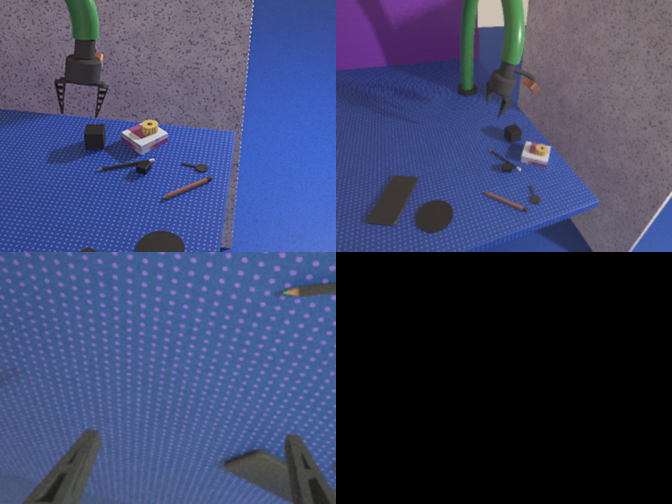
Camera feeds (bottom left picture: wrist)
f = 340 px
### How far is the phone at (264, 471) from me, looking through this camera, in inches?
About 16.4 inches

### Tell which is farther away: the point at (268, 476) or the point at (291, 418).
The point at (268, 476)

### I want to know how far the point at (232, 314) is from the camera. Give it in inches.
About 9.4 inches

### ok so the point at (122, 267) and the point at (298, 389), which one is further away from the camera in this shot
The point at (298, 389)

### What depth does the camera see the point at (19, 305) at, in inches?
About 11.6 inches

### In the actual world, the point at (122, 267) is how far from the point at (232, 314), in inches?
About 3.2 inches

